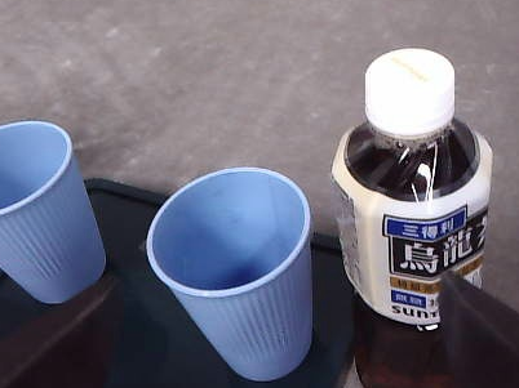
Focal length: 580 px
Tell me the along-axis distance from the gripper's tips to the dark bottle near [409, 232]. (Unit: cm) 8.2 cm
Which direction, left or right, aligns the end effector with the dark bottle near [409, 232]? Right
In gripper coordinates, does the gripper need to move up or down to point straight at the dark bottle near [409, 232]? Down
